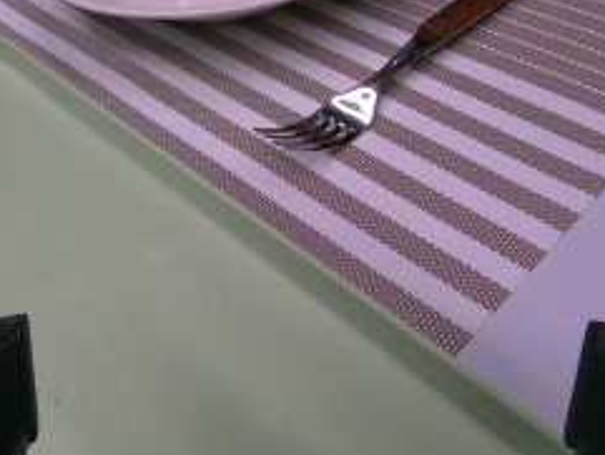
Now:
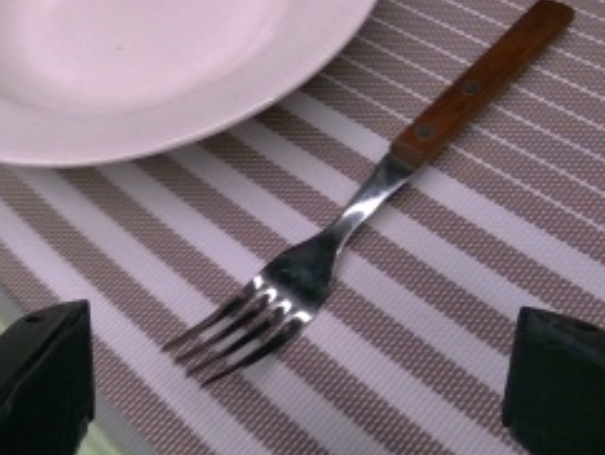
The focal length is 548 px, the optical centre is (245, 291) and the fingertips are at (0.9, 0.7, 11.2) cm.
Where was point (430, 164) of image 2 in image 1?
[446, 47]
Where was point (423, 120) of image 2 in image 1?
[439, 10]
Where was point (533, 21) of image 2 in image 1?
out of view
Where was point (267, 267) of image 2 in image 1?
[321, 105]
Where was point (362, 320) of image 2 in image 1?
[400, 137]
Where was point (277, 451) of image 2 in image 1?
[345, 214]
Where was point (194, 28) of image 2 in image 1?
out of view
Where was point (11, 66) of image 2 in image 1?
out of view
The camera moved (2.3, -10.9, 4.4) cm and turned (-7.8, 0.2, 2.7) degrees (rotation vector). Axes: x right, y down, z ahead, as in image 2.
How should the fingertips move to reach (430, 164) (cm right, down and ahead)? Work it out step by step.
Same point in image 1: (446, 47)
Lens distortion: small
With the camera's turn undone = (446, 47) rotated by (7.8, -0.2, -2.7) degrees = (445, -59)
Disparity in y = -59 − 164 = -223 px
Pixels from centre = -59 − 291 = -350 px
Depth = (focal length × move down − pixels from centre × move ahead) / disparity = (548 × (-10.9) − (-350) × 4.4) / (-223) = (-5973.2 − (-1540)) / (-223) = -4433.2 / (-223) = 19.9 cm
Right of the camera = (x − centre x) × depth / focal length = (430 − 245) × 19.9 / 548 = 6.7 cm
Down from the camera = (y − centre y) × depth / focal length = (164 − 291) × 19.9 / 548 = -4.6 cm
From the fingertips = (right, down, depth) − fingertips = (6.7, -4.6, 19.9) − (0.9, 0.7, 11.2) = (5.8, -5.3, 8.7) cm
Between the fingers? no
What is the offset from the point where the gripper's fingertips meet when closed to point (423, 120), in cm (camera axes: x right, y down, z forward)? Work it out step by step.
Same point in image 1: (439, 10)
Lens distortion: small
With the camera's turn undone = (439, 10) rotated by (7.8, -0.2, -2.7) degrees = (437, -101)
Disparity in y = -101 − 120 = -221 px
Pixels from centre = -101 − 291 = -392 px
Depth = (focal length × move down − pixels from centre × move ahead) / disparity = (548 × (-10.9) − (-392) × 4.4) / (-221) = (-5973.2 − (-1724.8)) / (-221) = -4248.4 / (-221) = 19.2 cm
Right of the camera = (x − centre x) × depth / focal length = (423 − 245) × 19.2 / 548 = 6.2 cm
Down from the camera = (y − centre y) × depth / focal length = (120 − 291) × 19.2 / 548 = -6.0 cm
From the fingertips = (right, down, depth) − fingertips = (6.2, -6.0, 19.2) − (0.9, 0.7, 11.2) = (5.3, -6.7, 8.0) cm
Between the fingers? no
